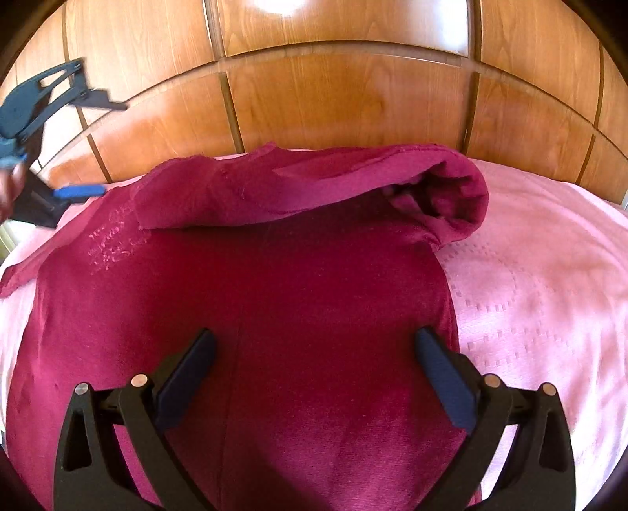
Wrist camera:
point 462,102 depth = 26 cm
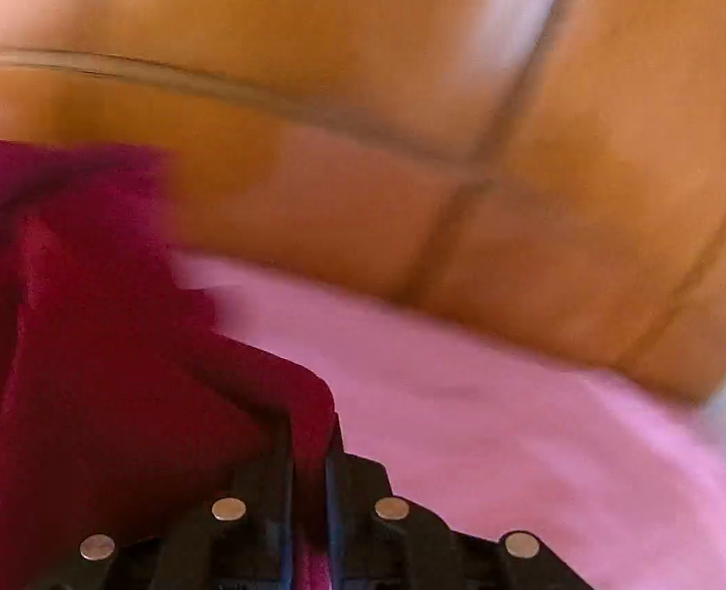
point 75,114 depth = 32 cm
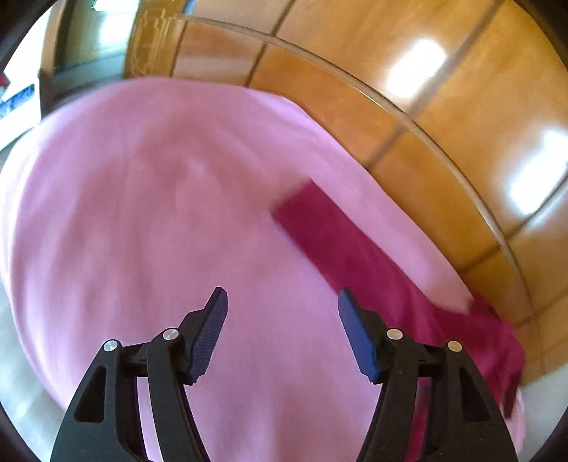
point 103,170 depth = 15 cm
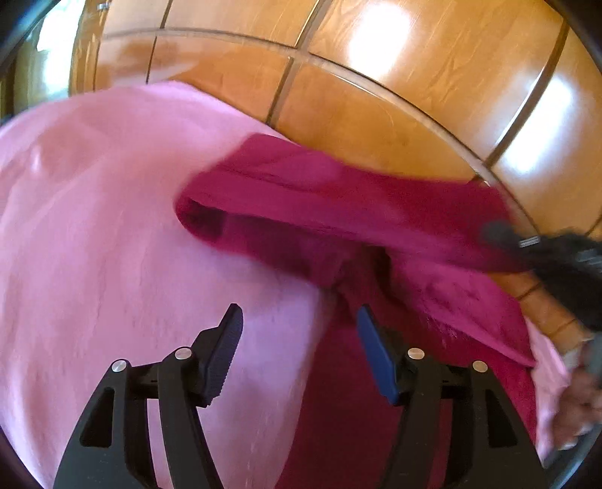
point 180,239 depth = 16 cm
